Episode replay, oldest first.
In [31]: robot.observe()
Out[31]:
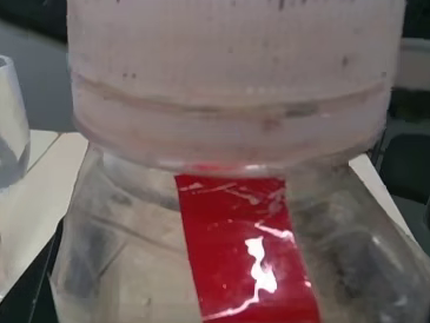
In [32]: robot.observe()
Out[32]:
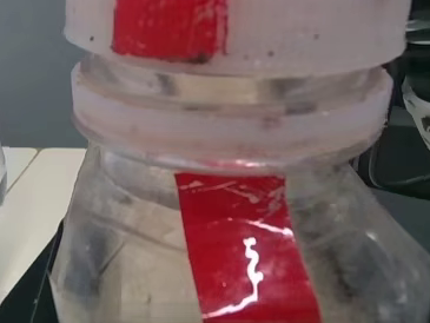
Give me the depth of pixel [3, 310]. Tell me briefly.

It's roughly 6.3 centimeters from the lens.

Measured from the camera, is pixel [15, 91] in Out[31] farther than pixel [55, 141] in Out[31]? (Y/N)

N

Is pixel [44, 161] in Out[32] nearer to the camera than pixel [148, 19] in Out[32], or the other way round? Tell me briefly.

Pixel [148, 19] in Out[32] is closer.

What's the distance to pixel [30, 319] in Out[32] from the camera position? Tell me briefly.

Roughly 6.1 centimeters.

